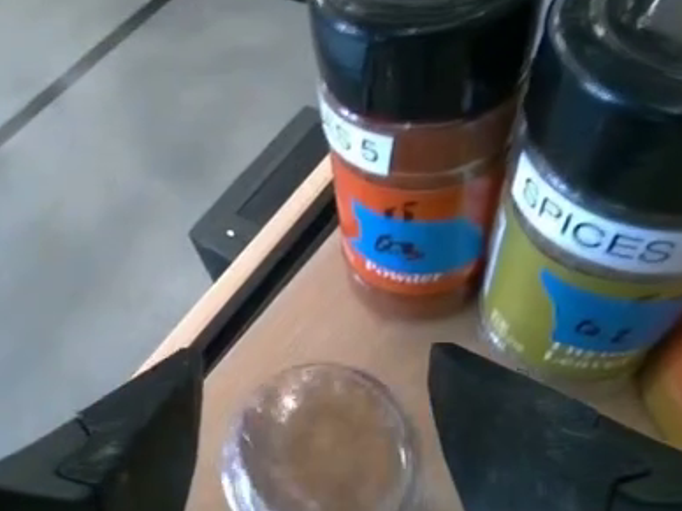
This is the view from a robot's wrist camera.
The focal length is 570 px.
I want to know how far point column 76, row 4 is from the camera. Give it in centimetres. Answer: 193.4
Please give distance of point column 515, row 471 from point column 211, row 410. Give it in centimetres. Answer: 10.9
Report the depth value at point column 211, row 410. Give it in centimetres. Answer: 16.6
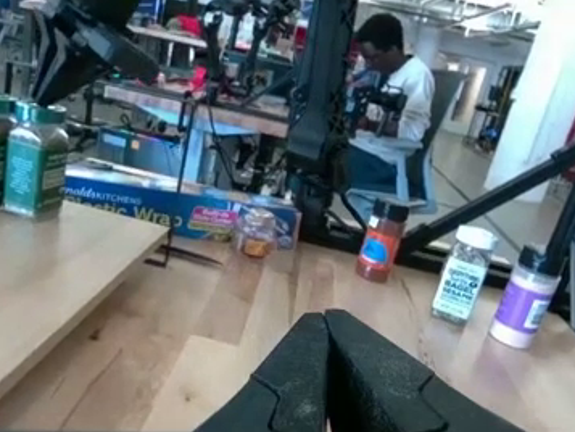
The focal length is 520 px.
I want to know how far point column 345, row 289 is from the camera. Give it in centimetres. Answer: 62.6
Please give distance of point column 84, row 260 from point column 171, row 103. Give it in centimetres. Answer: 159.7
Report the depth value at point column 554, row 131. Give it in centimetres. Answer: 374.0
